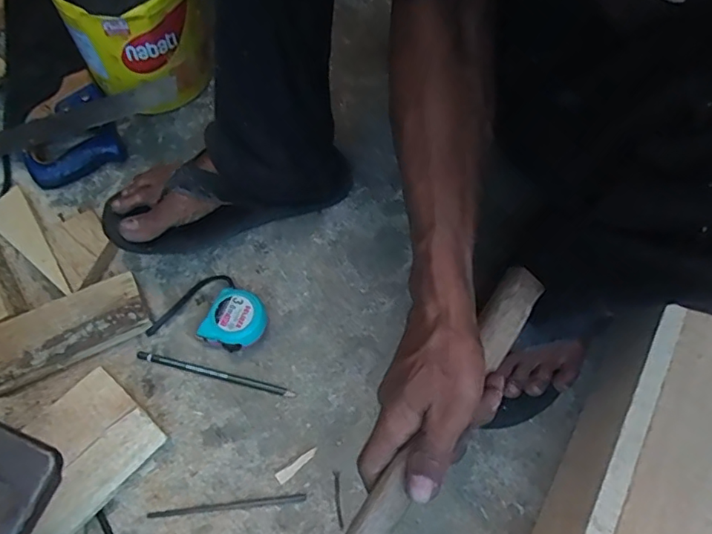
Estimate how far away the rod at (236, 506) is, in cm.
48.4
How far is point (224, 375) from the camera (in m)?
0.533
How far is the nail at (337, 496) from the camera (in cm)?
48.5
